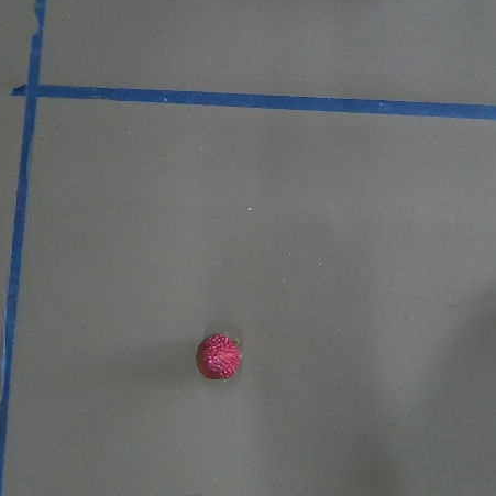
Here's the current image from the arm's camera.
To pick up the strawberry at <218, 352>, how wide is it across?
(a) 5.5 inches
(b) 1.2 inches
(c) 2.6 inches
(b) 1.2 inches
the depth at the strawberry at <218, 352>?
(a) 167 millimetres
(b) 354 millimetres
(b) 354 millimetres
